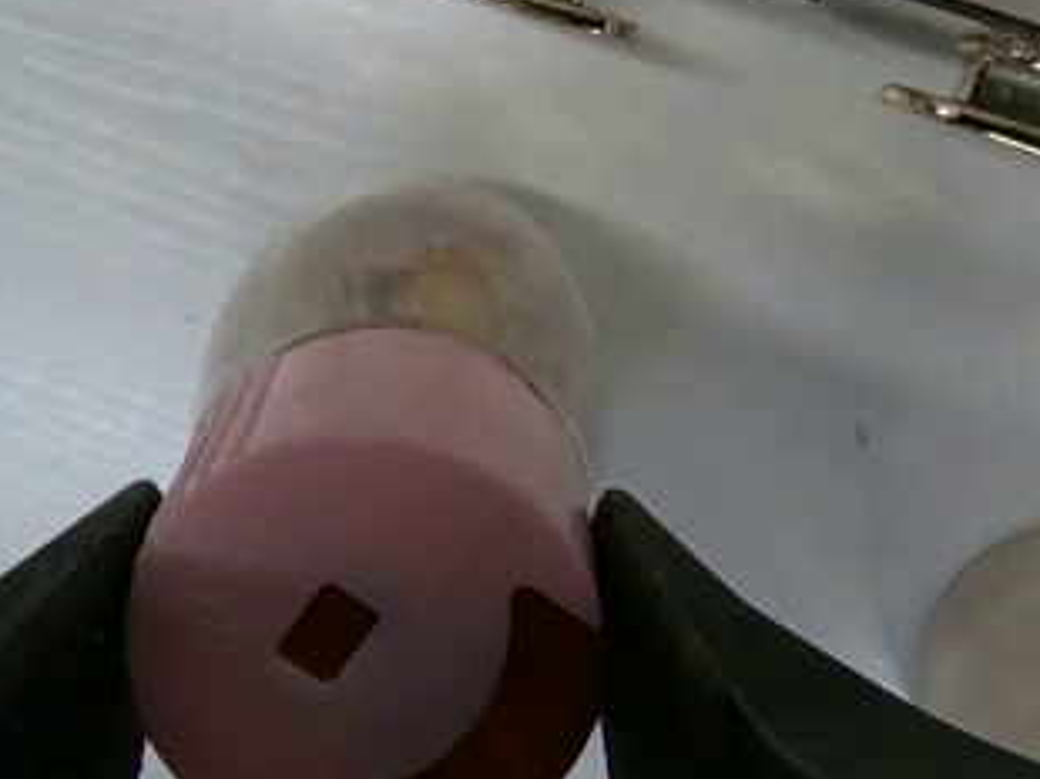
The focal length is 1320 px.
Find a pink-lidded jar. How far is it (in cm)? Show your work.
Position in the image: (367, 609)
Edge pixels: (156, 523), (588, 523)
Size in pixels = 588 − 156 = 432 px
Real size ≈ 4.2 cm
Distance from the camera = focal length × real size / size in pixels = 1320 × 4.2 / 432 = 12.8 cm
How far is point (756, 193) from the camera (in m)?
0.243
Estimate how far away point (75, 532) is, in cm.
12.8
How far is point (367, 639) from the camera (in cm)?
12.4
